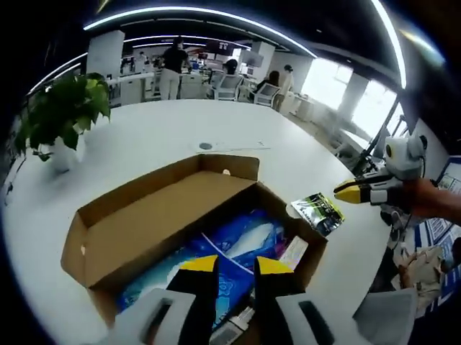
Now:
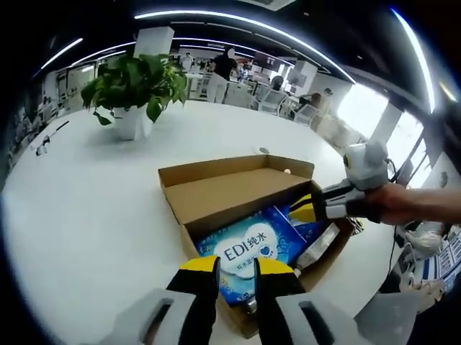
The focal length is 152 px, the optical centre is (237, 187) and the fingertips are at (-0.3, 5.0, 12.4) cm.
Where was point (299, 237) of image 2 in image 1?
[243, 270]
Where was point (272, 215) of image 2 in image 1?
[200, 248]
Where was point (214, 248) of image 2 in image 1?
[139, 297]
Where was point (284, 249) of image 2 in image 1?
[224, 291]
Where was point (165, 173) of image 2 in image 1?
[85, 212]
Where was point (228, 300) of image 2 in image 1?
out of view
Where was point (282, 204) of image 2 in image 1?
[215, 226]
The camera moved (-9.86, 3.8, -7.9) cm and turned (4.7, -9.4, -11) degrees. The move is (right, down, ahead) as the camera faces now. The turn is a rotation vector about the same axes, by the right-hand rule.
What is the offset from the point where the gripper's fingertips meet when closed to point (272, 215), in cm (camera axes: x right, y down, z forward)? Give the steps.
Same point in image 1: (200, 248)
Lens distortion: too large to triangulate
Estimated depth ≈ 26.8 cm
Right of the camera ≈ 6.4 cm
Down from the camera ≈ 5.1 cm
Offset = (right, down, depth) - fingertips = (6.4, 5.1, 26.8) - (-0.3, 5.0, 12.4) = (6.7, 0.1, 14.4) cm
Is that point where the fingertips would close? no
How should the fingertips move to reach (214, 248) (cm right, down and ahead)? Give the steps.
Same point in image 1: (139, 297)
Lens distortion: too large to triangulate
Estimated depth ≈ 21.2 cm
Right of the camera ≈ -3.4 cm
Down from the camera ≈ 9.1 cm
Offset = (right, down, depth) - fingertips = (-3.4, 9.1, 21.2) - (-0.3, 5.0, 12.4) = (-3.1, 4.1, 8.8) cm
Is that point where the fingertips would close? no
